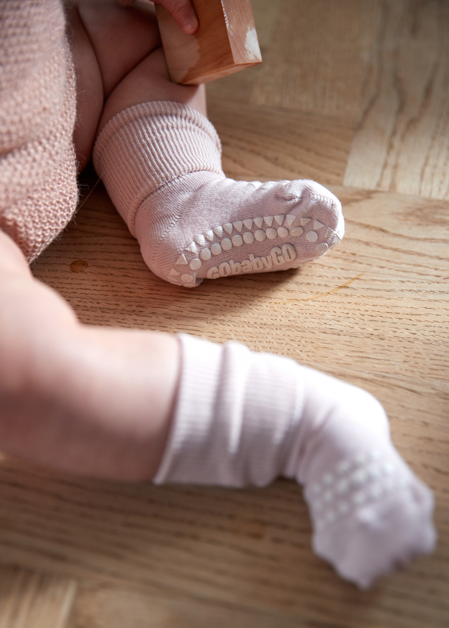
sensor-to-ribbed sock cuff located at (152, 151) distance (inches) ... 14.7
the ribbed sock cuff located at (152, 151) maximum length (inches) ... 2.5
